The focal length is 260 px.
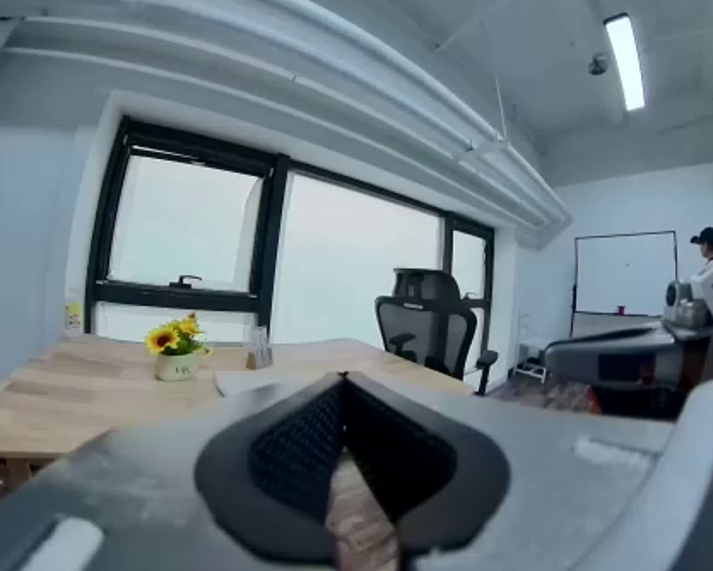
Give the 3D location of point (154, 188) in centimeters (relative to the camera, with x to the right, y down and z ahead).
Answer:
(-106.7, -47.8, 106.3)

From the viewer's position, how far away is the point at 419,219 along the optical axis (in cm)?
221.9

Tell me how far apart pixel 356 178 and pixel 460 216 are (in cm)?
129.2

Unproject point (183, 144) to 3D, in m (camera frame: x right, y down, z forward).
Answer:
(-0.924, -0.729, 1.064)

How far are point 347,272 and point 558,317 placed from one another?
302.0 cm

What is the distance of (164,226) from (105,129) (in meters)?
0.575

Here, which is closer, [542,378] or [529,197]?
[529,197]

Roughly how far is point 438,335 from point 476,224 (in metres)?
1.973

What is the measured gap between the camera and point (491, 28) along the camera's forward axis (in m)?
1.323

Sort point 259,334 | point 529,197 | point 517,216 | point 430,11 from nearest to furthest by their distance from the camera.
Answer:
point 259,334 < point 430,11 < point 529,197 < point 517,216

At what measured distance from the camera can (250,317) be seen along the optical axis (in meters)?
1.435

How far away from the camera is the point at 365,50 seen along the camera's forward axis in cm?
76.5

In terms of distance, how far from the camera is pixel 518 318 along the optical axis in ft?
9.648

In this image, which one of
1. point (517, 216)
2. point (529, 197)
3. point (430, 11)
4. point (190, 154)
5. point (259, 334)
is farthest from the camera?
point (517, 216)

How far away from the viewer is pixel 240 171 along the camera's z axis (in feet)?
4.221

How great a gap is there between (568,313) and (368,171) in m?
3.206

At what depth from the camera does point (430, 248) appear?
2.321 m

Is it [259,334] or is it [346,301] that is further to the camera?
[346,301]

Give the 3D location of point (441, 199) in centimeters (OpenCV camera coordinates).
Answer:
(71.9, -69.8, 201.2)

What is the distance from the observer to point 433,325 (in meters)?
1.162

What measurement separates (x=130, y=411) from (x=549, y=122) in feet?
13.839

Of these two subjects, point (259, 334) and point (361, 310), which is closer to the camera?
point (259, 334)

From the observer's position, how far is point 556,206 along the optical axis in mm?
2430
